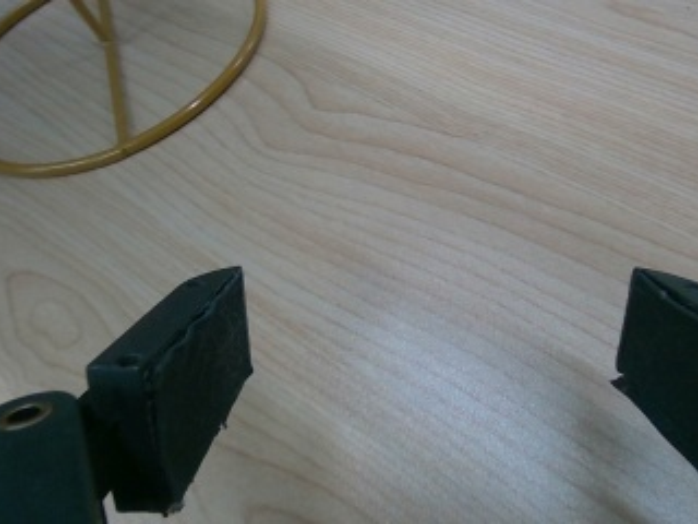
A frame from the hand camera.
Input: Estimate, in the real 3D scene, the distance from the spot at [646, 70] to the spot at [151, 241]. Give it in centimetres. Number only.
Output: 19.0
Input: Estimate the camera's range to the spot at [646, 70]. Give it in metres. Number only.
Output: 0.165
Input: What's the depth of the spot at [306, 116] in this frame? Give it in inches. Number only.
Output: 7.5
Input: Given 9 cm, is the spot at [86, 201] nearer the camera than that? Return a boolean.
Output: false
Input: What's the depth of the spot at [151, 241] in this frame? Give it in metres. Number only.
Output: 0.174
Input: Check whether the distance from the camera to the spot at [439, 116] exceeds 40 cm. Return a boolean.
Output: false
